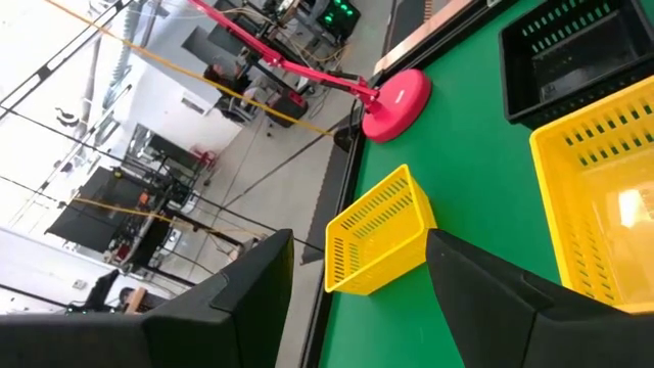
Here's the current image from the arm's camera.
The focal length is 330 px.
> Please verify whether the lens is less than 10 inches from point (366, 219).
No
> Where along the depth axis is point (263, 46), counting from the camera, in inches? No need to be exact. Number only.
26
> Kindly provide the distance between point (409, 100) and point (514, 83). Give it in inches. No need to be exact. Number only.
9
> Which would the camera see as farther away: point (409, 100) or point (588, 35)?
point (409, 100)
> Which one is less deep in the scene, point (314, 78) or point (514, 83)?
point (514, 83)
> how far is point (263, 46) from point (314, 78) in real life
Give it in inches. No need to be exact. Number only.
5
> Estimate the camera's range to point (33, 40). Give it in inches. No need to be exact. Number only.
108
> Measure the straight-line distance from point (588, 35) to point (33, 40). Give it in inches. No need to be exact. Number only.
150
